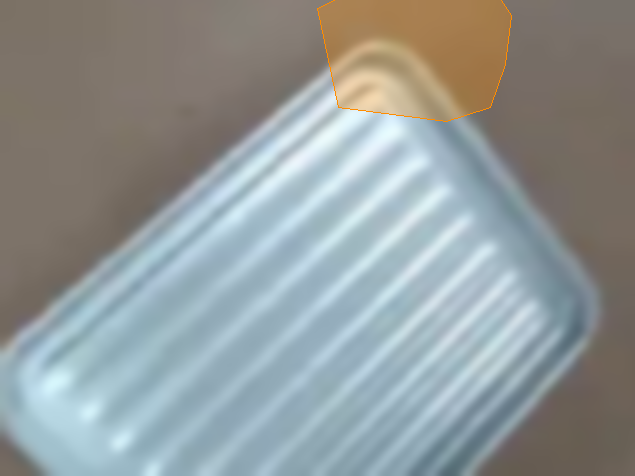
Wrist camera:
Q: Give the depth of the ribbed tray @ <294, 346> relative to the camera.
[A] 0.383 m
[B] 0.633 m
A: A
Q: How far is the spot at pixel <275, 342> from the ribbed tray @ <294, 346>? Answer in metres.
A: 0.009 m
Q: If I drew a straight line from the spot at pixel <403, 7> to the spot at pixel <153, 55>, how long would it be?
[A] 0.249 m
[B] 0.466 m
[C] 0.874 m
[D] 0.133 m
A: D
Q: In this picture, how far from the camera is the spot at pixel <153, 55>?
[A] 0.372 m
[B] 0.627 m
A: A
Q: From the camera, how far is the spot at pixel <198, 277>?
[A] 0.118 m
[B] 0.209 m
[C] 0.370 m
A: C
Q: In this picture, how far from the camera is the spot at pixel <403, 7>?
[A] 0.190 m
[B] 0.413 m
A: B
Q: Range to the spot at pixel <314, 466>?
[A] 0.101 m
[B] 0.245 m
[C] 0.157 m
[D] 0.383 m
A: D
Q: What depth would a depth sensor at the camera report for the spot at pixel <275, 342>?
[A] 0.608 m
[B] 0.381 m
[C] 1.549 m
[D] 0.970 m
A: B
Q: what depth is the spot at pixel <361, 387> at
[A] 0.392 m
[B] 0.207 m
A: A
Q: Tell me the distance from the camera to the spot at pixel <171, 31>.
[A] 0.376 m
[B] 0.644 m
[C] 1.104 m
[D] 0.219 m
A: A
